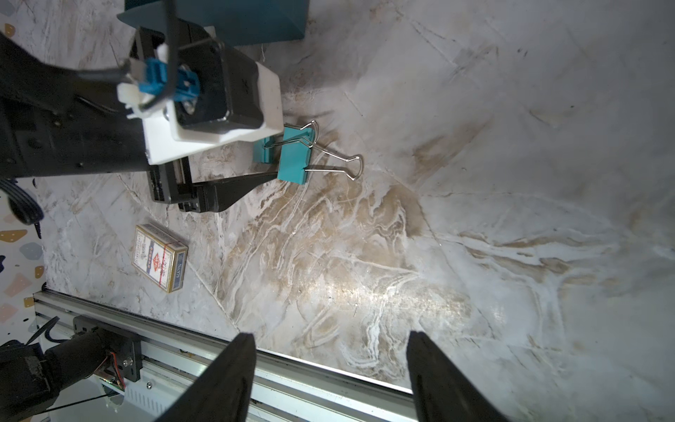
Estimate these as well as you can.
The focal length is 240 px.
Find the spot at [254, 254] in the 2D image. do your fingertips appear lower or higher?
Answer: lower
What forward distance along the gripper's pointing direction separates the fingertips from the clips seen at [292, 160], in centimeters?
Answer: 15.9
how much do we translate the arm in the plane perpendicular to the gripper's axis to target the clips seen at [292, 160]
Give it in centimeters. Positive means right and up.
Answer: -4.1, +2.6
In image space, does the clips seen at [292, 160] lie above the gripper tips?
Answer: yes
